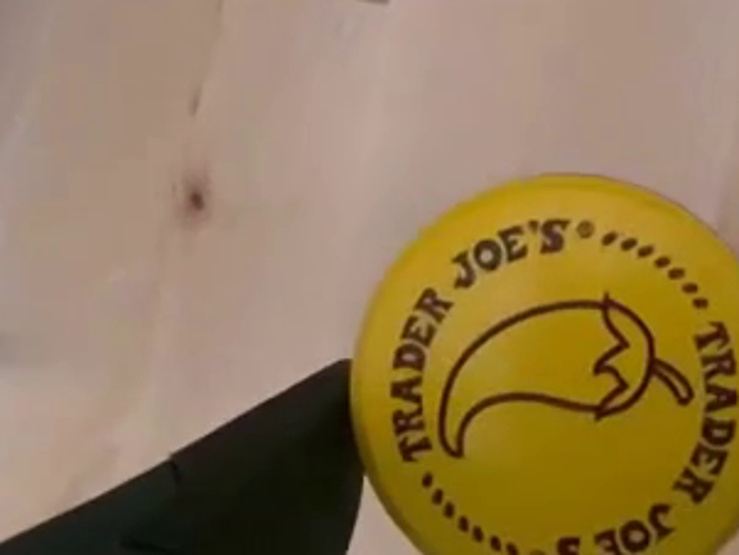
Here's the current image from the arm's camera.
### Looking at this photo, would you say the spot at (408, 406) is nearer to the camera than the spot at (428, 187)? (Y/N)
Y

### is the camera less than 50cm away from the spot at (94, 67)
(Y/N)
Y

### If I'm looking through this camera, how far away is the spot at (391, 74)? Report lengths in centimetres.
The camera's distance to the spot at (391, 74) comes out to 20.0cm.

